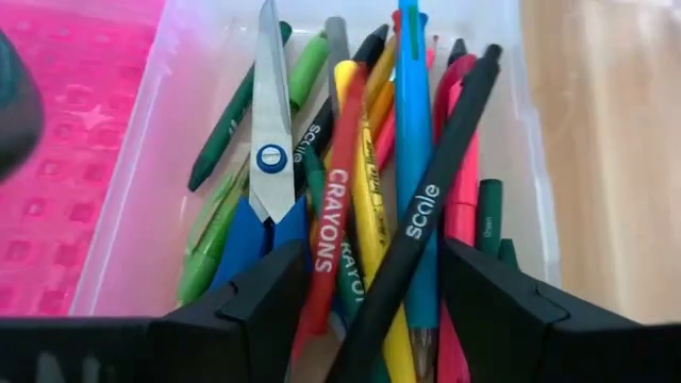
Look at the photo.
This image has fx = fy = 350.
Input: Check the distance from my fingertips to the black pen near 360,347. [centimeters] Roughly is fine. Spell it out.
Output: Three centimetres
